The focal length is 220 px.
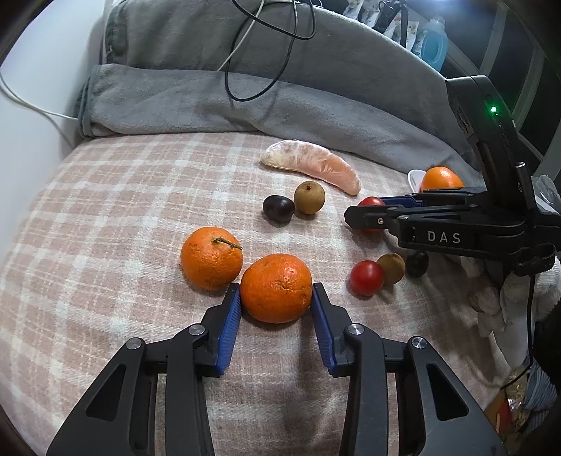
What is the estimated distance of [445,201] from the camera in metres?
0.138

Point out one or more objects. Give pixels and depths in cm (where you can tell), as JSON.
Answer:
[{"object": "stem", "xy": [220, 239], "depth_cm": 11.1}, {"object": "grey blanket", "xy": [245, 105], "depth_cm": 22.7}, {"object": "black cable", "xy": [286, 60]}, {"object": "mandarin", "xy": [276, 288], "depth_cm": 10.2}, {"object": "dark grape", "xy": [418, 264], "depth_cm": 16.0}, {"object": "checked blanket", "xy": [105, 218], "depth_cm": 13.1}]

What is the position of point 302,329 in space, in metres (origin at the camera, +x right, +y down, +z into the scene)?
(0.015, 0.057, 0.118)

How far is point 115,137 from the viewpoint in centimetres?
19.8

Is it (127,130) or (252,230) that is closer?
(252,230)

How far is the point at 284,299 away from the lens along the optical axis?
0.101 m

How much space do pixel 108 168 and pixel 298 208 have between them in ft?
0.638

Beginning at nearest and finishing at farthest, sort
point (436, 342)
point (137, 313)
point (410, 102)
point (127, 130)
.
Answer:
point (137, 313) → point (436, 342) → point (127, 130) → point (410, 102)

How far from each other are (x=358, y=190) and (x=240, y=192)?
12.5 centimetres

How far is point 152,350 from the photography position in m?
0.064

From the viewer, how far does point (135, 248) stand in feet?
0.405

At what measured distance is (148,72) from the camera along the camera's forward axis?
0.192m

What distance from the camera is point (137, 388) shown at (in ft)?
0.145

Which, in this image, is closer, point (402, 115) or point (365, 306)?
point (365, 306)

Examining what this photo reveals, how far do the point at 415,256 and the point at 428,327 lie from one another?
0.065 meters

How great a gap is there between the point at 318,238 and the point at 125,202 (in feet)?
0.533

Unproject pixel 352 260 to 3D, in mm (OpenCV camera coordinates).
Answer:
(61, 22, 164)

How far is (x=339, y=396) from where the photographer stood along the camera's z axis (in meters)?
0.093
